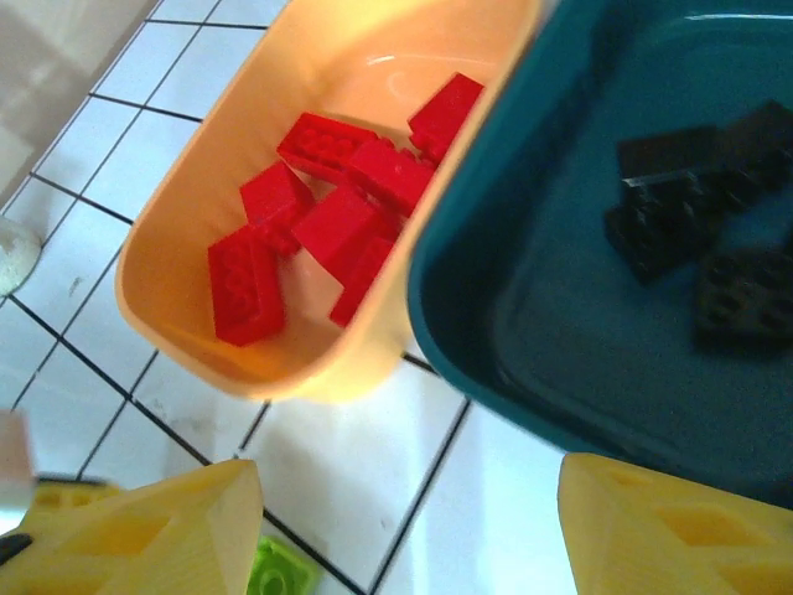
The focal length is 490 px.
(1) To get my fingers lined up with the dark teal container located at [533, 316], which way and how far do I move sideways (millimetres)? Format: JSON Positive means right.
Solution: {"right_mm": 60}
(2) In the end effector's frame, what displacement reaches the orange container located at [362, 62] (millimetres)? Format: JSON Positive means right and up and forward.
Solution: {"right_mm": -26, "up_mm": 71, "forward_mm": 296}
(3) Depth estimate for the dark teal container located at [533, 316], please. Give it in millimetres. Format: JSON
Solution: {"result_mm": 221}
